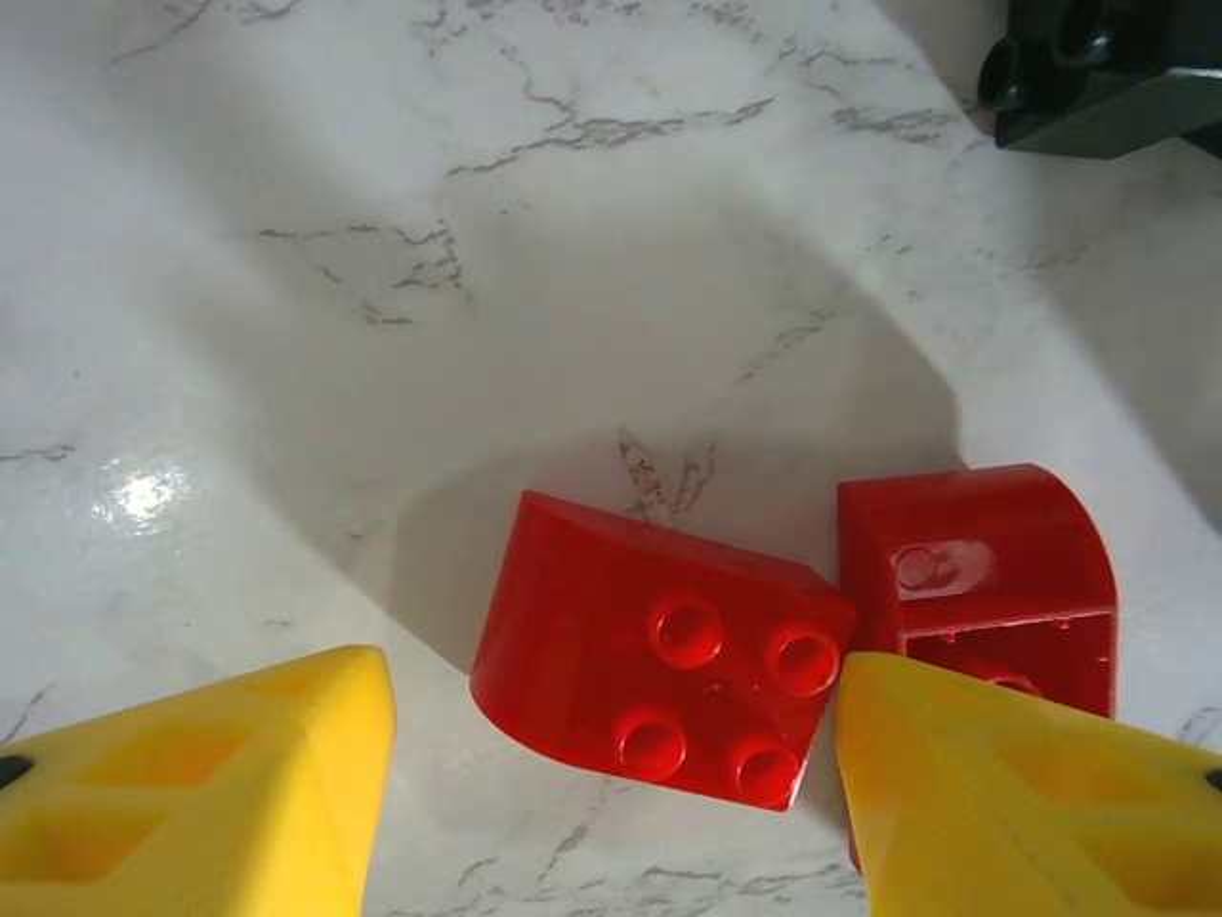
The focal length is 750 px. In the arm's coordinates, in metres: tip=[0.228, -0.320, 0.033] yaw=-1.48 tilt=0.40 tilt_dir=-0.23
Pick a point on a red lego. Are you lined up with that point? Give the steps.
Red lego: at (659, 654)
Going straight down, the gripper lands at: (614, 682)
Offset right in the image ~ 0.005 m
Offset up in the image ~ 0.005 m
Image right, in the arm's axes = (cos(yaw), sin(yaw)) = (cos(-1.48), sin(-1.48)) = (0.091, -0.996)
Image up, in the arm's axes = (-sin(yaw), cos(yaw)) = (0.996, 0.091)
Move = offset right * image right + offset up * image up = 0.005 * (0.091, -0.996) + 0.005 * (0.996, 0.091) = (0.005, -0.005) m
Target = tip + move = (0.228, -0.320) + (0.005, -0.005) = (0.233, -0.325) m
Length of the move = sqrt(0.005**2 + (-0.005)**2) = 0.007 m
Lined up (within 0.02 m)? 0.007 < 0.02, so yes
